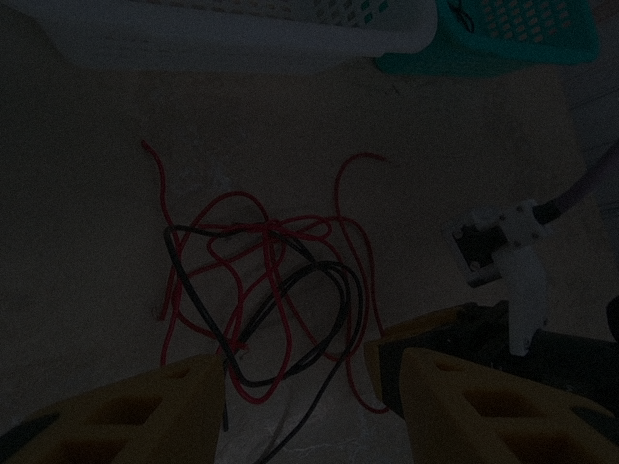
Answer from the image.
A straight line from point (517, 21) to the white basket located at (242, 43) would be 41.5 cm long.
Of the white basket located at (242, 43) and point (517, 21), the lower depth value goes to the white basket located at (242, 43).
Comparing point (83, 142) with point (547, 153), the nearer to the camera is point (83, 142).
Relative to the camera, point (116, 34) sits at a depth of 15.9 cm.
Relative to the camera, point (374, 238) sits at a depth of 33.6 cm.
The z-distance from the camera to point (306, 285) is 29.3 cm.
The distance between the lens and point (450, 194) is 39.7 cm.
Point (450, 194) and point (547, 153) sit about 22.8 cm from each other.
